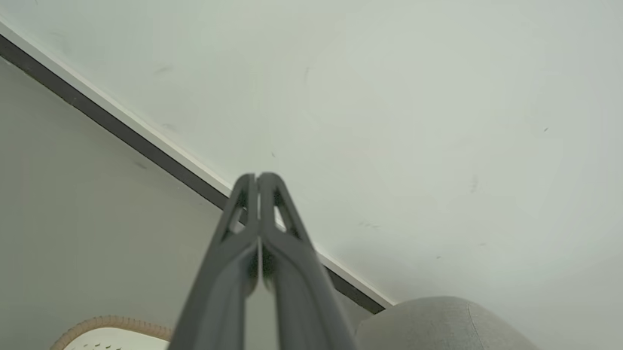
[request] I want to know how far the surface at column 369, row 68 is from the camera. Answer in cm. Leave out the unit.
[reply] 66.4
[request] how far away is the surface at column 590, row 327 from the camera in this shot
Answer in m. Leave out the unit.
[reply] 1.108
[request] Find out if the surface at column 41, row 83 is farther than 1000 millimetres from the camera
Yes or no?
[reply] No.
